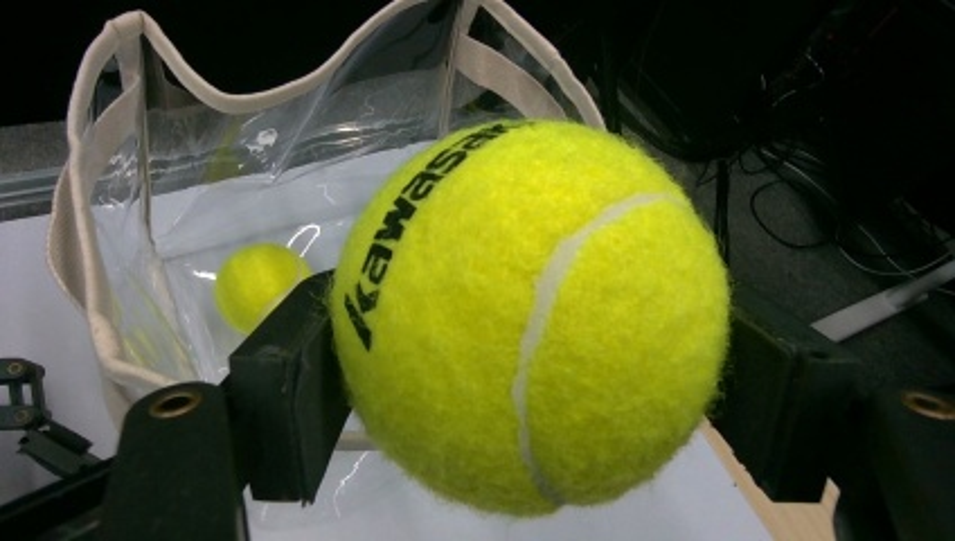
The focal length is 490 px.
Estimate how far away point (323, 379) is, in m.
0.078
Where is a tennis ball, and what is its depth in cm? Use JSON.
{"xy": [264, 269], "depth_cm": 33.0}
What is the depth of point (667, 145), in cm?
157.6
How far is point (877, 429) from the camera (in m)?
0.061
